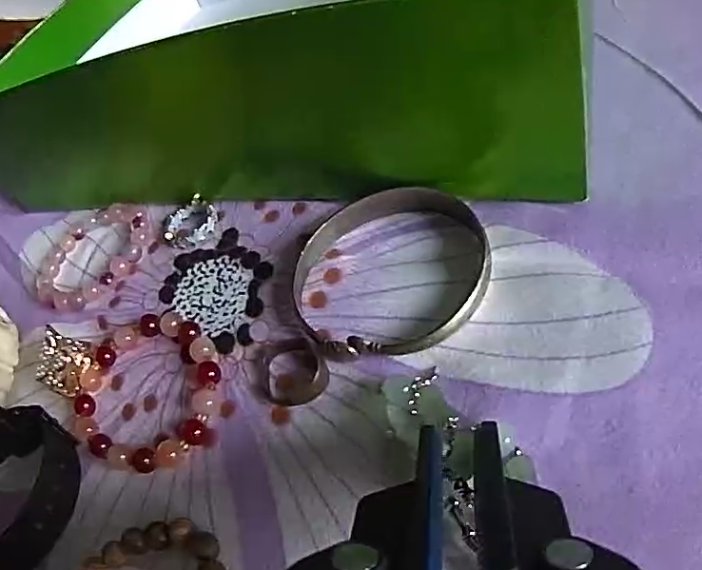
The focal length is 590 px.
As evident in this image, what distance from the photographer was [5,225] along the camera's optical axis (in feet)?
0.931

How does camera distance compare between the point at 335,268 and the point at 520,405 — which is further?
the point at 335,268

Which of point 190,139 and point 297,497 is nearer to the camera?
point 297,497

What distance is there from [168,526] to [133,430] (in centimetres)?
3.9

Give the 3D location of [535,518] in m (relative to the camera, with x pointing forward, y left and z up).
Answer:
(0.086, -0.029, -0.038)

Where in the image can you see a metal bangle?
(395,272)

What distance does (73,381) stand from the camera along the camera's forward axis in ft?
0.618

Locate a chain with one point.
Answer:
(441, 411)

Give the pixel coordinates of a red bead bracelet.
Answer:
[155, 396]

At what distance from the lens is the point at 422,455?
10.7 cm

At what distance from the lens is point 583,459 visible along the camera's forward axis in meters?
0.124

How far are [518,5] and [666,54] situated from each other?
0.419 feet

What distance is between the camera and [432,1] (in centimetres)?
13.0

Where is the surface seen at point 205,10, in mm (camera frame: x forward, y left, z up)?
(374, 109, 190)

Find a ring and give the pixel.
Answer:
[292, 373]

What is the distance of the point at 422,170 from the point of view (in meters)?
0.180

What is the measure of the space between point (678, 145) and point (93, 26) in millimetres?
316

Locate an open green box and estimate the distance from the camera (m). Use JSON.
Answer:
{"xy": [300, 102], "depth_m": 0.170}

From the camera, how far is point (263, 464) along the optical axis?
152 mm

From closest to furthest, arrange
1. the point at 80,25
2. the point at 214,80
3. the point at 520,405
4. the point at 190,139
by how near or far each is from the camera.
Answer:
the point at 520,405 < the point at 214,80 < the point at 190,139 < the point at 80,25

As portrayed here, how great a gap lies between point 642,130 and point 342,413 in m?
0.139

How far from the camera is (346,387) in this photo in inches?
6.23
